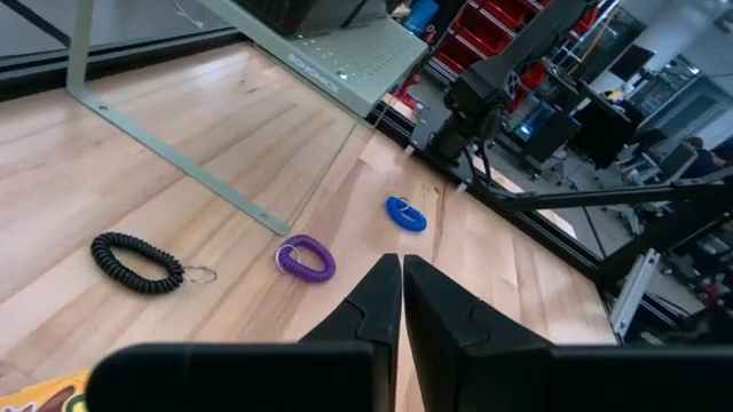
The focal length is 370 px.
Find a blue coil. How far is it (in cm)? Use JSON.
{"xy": [406, 215], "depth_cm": 46.7}
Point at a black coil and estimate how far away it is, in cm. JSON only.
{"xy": [110, 239], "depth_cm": 24.6}
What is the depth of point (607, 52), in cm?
350.9
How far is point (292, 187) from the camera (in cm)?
39.5
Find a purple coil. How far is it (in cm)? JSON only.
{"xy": [312, 275], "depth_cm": 31.9}
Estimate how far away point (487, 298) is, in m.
0.447
